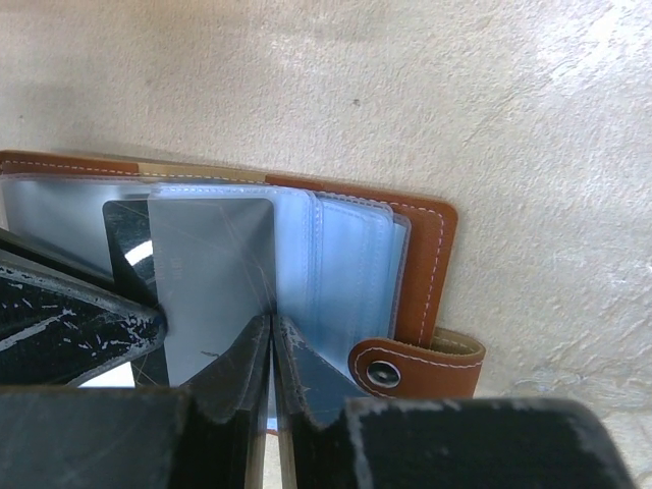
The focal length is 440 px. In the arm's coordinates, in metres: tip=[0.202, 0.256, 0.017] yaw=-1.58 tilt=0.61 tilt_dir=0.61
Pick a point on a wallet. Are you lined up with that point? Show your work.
Wallet: at (419, 364)
Going straight down, the gripper lands at: (282, 315)
Offset right in the picture ≈ 0.048 m
Offset up in the picture ≈ 0.000 m
Picture right, in the arm's axes = (cos(yaw), sin(yaw)) = (cos(-1.58), sin(-1.58)) = (-0.009, -1.000)
Picture up, in the arm's axes = (-sin(yaw), cos(yaw)) = (1.000, -0.009)
Move = offset right × picture right + offset up × picture up = 0.048 × (-0.009, -1.000) + 0.000 × (1.000, -0.009) = (0.000, -0.048) m
New position = tip + move = (0.202, 0.256) + (0.000, -0.048) = (0.202, 0.208) m
Length of the move = √(0.000² + (-0.048)²) = 0.048 m
Lined up (within 0.02 m)? 0.048 ≥ 0.02, so no
